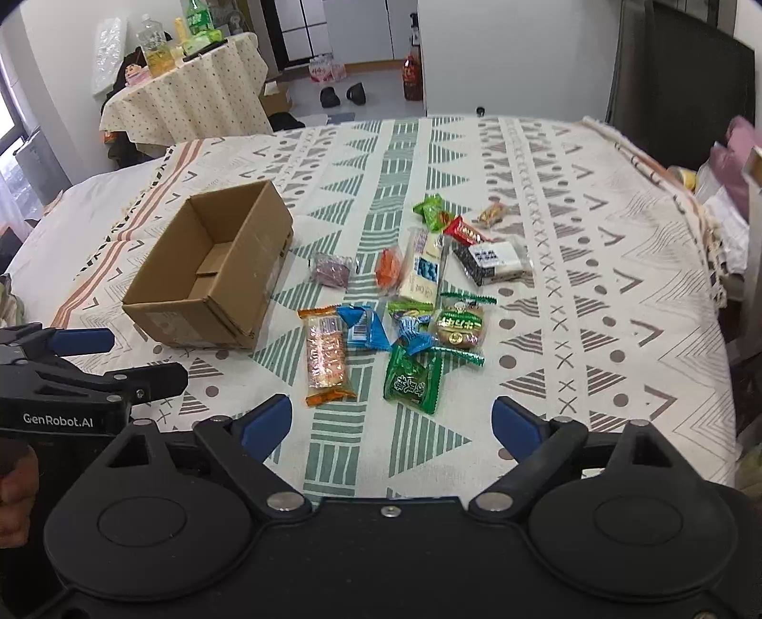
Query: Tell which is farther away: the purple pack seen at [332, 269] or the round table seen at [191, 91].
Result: The round table
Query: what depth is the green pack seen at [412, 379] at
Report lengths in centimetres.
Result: Approximately 31.5 centimetres
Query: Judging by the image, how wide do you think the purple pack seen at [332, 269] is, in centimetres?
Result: Approximately 5.2 centimetres
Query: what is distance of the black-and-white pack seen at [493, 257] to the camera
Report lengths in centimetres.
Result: Approximately 39.5 centimetres
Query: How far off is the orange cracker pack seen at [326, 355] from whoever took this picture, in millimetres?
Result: Approximately 351 millimetres
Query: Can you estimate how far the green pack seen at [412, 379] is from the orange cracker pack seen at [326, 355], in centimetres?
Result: Approximately 9.2 centimetres
